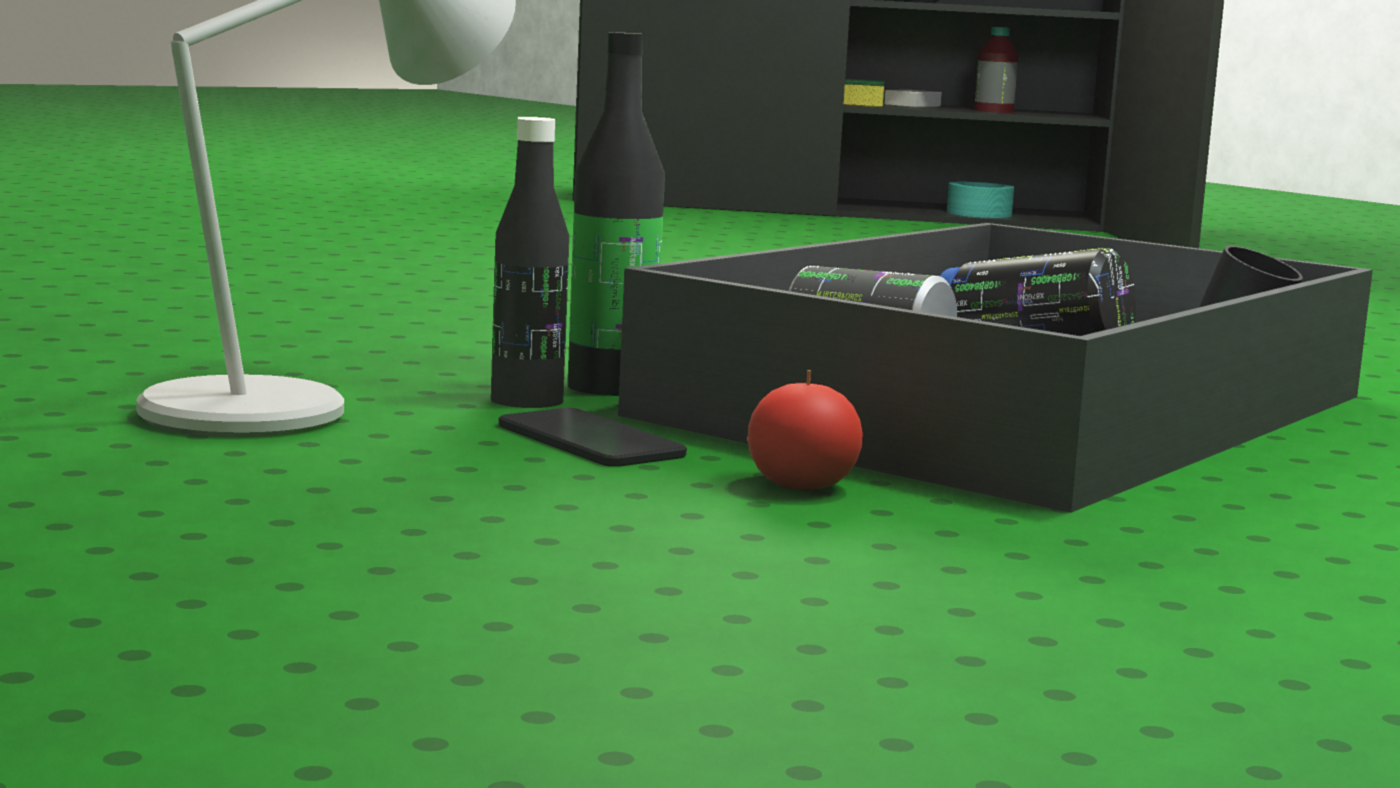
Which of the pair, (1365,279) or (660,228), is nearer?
(660,228)

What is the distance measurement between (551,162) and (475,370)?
0.243 meters

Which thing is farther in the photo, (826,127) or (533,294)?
(826,127)

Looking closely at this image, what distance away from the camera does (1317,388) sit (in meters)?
1.683

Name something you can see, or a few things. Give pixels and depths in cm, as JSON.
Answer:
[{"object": "jar", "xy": [1048, 291], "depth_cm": 148.1}]

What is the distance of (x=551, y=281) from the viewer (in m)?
1.534

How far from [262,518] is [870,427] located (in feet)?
1.475

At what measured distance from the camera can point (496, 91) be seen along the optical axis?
625.9 cm

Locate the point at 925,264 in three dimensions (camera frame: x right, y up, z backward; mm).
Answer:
(222, 127, -1877)

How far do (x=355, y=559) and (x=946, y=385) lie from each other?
455 millimetres

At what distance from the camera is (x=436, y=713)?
0.883m

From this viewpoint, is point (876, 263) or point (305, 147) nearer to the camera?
point (876, 263)

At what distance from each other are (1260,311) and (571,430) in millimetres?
565

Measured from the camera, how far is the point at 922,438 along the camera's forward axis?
1.368 m

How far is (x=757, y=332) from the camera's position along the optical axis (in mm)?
1443

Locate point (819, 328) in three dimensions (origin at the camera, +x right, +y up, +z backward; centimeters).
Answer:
(8.8, 4.8, -140.9)

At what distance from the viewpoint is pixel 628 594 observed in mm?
1075

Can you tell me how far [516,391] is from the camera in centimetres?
154.6
